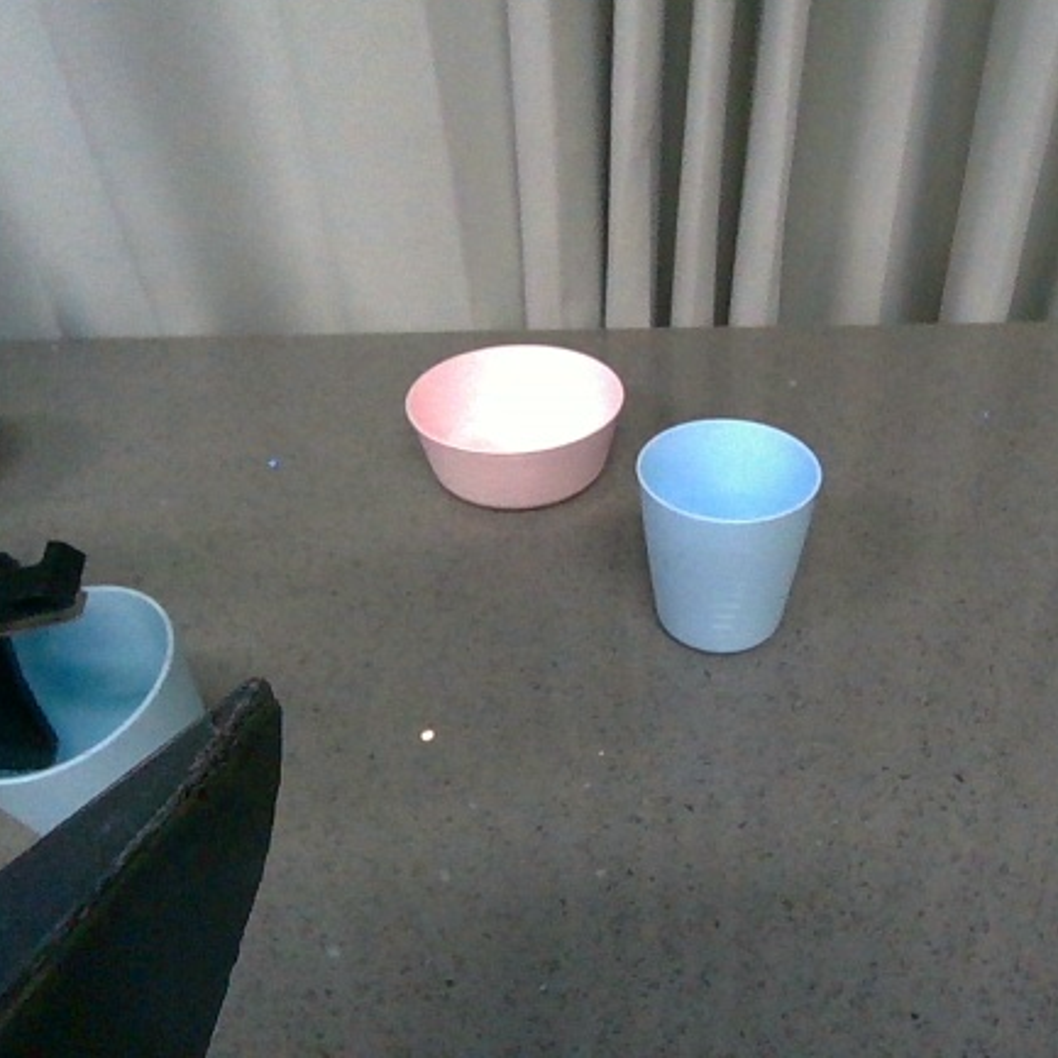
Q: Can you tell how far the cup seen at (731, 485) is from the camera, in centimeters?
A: 44.6 centimeters
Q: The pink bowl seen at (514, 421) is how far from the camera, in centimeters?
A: 59.4 centimeters
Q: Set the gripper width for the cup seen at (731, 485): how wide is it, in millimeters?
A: 65 millimeters
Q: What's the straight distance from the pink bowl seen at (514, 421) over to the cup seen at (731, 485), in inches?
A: 7.5 inches
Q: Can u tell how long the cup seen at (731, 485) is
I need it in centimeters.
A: 10.2 centimeters
